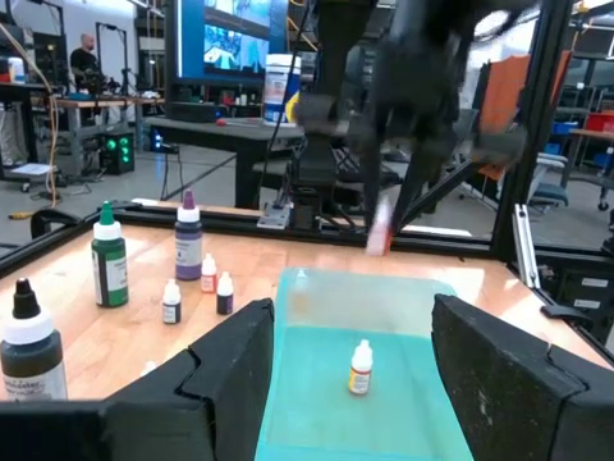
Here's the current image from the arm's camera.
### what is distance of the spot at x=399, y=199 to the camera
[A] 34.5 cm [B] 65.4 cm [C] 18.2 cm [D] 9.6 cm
A

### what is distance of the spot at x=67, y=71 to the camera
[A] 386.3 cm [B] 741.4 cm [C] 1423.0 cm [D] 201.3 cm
A

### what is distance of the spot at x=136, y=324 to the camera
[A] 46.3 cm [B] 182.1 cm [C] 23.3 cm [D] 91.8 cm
A

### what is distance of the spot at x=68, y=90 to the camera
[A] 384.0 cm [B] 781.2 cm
A

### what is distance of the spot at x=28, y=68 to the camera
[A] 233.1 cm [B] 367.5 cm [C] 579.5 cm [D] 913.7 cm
B

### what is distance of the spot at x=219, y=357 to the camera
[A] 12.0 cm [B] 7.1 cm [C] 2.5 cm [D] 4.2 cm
B

